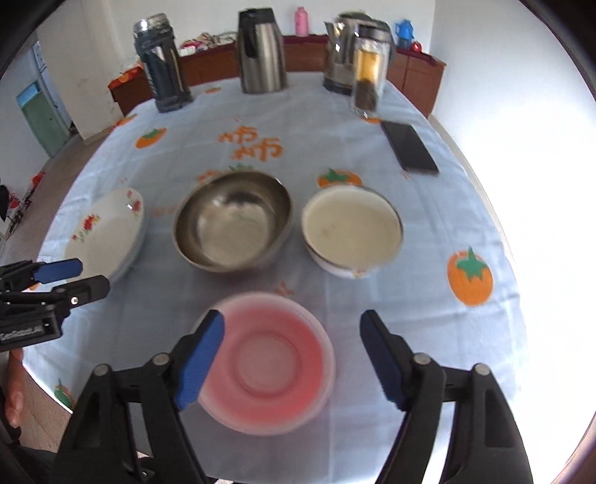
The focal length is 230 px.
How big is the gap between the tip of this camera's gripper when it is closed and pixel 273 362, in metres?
0.10

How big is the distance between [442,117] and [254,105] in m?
2.29

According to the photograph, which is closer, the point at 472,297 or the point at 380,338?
the point at 380,338

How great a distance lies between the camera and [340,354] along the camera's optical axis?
0.669 ft

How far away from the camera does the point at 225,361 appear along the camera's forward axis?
0.637 feet

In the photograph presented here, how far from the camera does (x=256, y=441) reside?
0.16m

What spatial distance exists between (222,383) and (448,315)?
25.1 cm

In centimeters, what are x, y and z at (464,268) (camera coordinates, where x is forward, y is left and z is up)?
(23.8, -22.8, -1.8)

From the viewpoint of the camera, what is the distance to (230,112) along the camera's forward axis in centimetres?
44.5

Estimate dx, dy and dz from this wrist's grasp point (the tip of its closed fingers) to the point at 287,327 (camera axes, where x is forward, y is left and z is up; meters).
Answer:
(0.067, 0.005, -0.028)

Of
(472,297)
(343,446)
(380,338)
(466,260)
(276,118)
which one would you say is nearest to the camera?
(380,338)

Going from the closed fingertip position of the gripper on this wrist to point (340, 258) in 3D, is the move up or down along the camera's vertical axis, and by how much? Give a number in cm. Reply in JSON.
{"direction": "up", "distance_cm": 3.2}

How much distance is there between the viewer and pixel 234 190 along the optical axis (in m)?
0.25

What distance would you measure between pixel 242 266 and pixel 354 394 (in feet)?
0.53

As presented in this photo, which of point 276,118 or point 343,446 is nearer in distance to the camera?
point 343,446

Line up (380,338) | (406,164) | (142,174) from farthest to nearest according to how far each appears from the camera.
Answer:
(142,174)
(406,164)
(380,338)

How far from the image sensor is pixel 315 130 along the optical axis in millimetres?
384

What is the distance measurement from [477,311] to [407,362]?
9.40 inches

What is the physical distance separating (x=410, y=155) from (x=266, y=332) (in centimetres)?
36.5

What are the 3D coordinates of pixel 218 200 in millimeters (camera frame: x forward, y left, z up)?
(250, 85, 63)

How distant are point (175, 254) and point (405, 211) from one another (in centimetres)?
31.2

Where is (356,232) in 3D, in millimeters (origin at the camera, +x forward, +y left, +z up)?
(265, -77, 27)

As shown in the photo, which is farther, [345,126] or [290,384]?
[345,126]

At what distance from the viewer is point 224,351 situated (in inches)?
7.73

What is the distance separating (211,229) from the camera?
243mm

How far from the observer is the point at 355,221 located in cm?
26.3

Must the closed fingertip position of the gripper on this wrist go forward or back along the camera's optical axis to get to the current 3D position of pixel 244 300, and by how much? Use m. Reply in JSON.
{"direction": "forward", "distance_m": 0.054}
